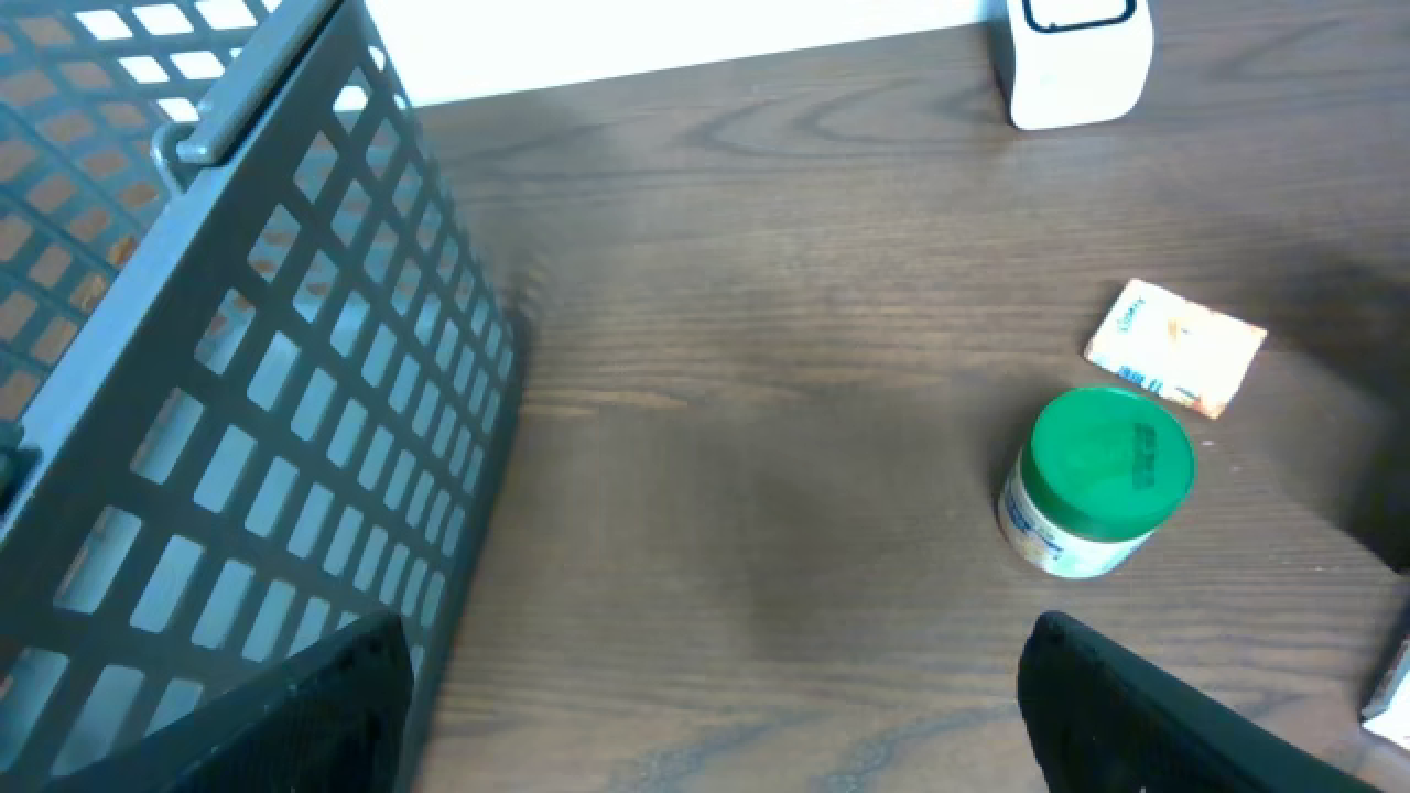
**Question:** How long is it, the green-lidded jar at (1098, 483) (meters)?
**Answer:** Roughly 0.097 meters

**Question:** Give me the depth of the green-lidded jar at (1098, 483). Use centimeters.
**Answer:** Roughly 30.3 centimeters

